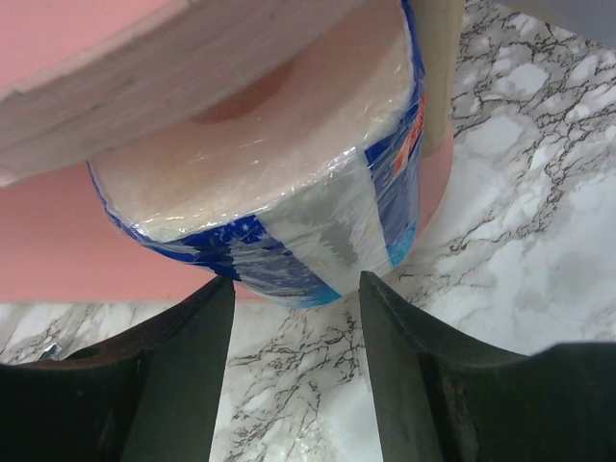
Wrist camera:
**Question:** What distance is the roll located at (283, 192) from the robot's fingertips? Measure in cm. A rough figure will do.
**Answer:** 7

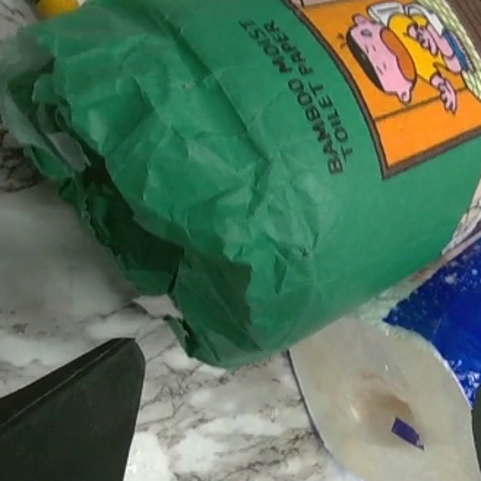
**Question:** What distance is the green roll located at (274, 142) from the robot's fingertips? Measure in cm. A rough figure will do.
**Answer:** 6

